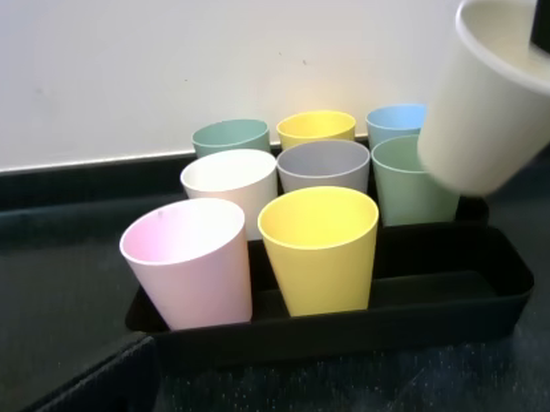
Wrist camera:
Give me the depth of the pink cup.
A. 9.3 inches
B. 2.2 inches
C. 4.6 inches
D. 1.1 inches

A. 9.3 inches

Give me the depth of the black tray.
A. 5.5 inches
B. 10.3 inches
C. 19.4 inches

B. 10.3 inches

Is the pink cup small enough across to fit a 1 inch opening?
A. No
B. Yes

A. No

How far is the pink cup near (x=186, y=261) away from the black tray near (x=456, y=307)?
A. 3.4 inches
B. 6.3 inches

B. 6.3 inches

